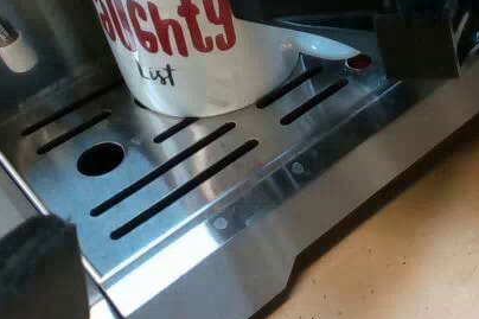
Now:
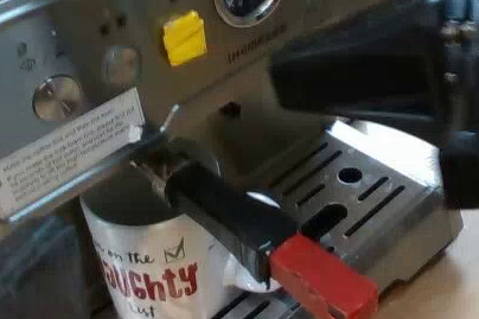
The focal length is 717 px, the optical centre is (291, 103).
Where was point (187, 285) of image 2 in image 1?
[220, 31]
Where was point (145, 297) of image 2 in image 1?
[156, 49]
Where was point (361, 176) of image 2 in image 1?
out of view
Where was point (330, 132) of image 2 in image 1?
out of view
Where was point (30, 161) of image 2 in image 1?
out of view
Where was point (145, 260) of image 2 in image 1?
out of view
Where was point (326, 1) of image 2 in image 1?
out of view
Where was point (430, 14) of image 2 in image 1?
out of view
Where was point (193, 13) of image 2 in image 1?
out of view
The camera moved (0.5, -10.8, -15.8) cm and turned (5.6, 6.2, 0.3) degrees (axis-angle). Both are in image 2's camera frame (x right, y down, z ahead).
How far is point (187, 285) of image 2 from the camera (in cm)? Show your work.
Same point in image 1: (220, 31)
Lens distortion: small
Without the rotation = (220, 31) rotated by (-5.6, -6.2, -0.3) degrees = (141, 101)
Disparity in y = 101 - 285 = -184 px
Pixels from centre = 101 - 103 = -2 px
Depth = (focal length * move down - pixels from centre * move ahead) / disparity = (717 * (-10.8) - (-2) * (-15.8)) / (-184) = (-7743.6 - 31.6) / (-184) = -7775.2 / (-184) = 42.3 cm
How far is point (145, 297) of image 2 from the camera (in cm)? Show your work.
Same point in image 1: (156, 49)
Lens distortion: small
Without the rotation = (156, 49) rotated by (-5.6, -6.2, -0.3) degrees = (74, 120)
Disparity in y = 120 - 297 = -177 px
Pixels from centre = 120 - 103 = 17 px
Depth = (focal length * move down - pixels from centre * move ahead) / disparity = (717 * (-10.8) - 17 * (-15.8)) / (-177) = (-7743.6 - (-268.6)) / (-177) = -7475 / (-177) = 42.2 cm
